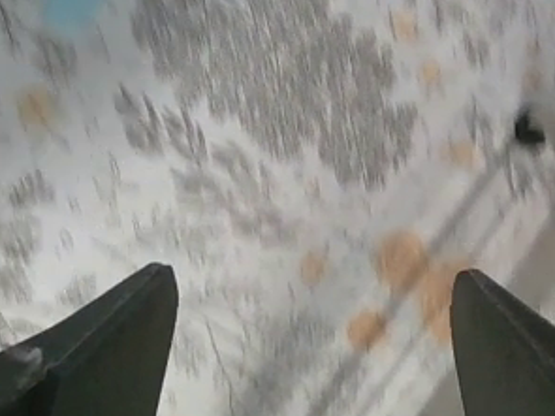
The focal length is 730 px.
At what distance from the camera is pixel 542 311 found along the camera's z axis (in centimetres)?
41.5

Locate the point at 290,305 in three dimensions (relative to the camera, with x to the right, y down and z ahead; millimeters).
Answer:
(7, 47, 352)

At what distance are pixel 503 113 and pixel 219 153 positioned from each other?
16.4cm

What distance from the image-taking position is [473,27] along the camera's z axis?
1.259ft

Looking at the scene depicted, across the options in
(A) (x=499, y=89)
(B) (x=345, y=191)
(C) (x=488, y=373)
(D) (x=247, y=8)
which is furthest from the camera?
(A) (x=499, y=89)

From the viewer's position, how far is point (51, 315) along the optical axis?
311mm

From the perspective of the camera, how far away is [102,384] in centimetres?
10.7

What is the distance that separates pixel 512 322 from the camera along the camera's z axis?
0.109 meters

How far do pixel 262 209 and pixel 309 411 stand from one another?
0.337ft

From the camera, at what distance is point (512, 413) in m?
0.103

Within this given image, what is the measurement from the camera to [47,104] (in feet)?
1.000

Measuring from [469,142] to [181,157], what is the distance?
0.517ft

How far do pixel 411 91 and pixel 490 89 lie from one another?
51 mm

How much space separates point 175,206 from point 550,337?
0.241 m

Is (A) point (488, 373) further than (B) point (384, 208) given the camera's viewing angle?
No

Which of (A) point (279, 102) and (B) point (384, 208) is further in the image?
(B) point (384, 208)

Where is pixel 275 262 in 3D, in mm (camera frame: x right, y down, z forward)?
(0, 26, 348)

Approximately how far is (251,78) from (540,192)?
0.184 meters

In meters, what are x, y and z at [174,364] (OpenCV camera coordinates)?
(-0.046, 0.070, 0.332)

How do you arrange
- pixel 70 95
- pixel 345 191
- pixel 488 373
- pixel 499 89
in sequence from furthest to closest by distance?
pixel 499 89
pixel 345 191
pixel 70 95
pixel 488 373

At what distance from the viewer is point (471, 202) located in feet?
1.280

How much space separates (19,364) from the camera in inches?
3.80
